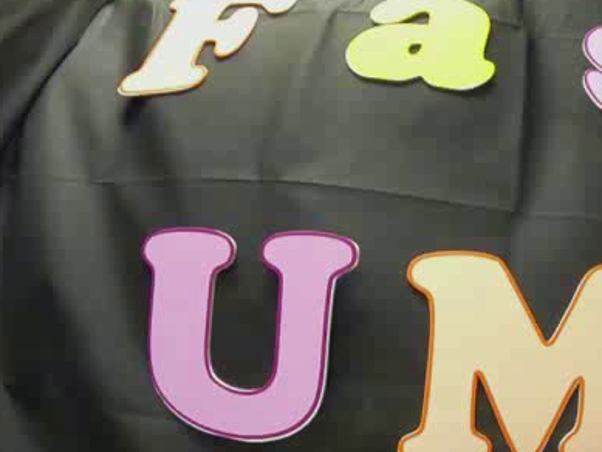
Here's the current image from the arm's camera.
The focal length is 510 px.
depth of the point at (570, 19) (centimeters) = 73.7
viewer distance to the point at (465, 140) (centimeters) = 66.8
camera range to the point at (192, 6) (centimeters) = 100.8
